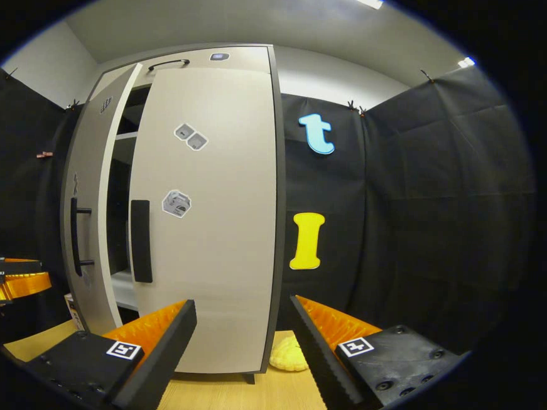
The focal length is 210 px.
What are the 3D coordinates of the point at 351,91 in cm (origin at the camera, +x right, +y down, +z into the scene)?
(59.6, -90.3, 114.2)

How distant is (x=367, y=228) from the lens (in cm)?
101.8

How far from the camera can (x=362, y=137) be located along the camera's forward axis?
106.2cm

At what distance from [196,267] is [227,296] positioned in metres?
0.082

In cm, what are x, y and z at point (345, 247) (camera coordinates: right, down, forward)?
(39.3, 24.7, 100.7)

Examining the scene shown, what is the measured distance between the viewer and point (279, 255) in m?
0.344

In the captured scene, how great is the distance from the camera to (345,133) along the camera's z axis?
103.9 centimetres

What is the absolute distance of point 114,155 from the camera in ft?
1.480

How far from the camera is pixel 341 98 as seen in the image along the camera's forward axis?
110.3cm

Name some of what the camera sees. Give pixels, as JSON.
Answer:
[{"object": "light wooden table", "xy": [224, 401]}]

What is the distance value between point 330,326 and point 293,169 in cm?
90.5

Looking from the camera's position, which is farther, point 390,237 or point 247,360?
point 390,237

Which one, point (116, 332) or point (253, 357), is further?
point (253, 357)

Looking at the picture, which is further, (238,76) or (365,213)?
(365,213)

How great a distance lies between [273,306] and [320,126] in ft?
3.280

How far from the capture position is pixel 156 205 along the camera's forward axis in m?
0.296

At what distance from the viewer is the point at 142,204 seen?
280 millimetres

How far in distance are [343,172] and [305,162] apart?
0.225 m
